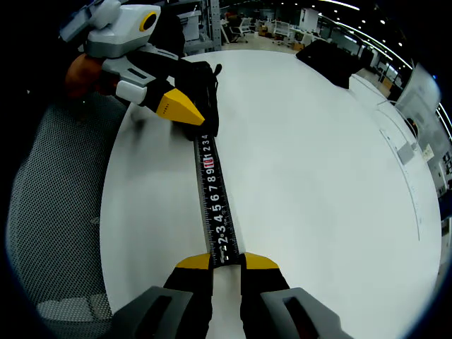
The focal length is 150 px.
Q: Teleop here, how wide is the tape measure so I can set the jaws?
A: 0.9 inches
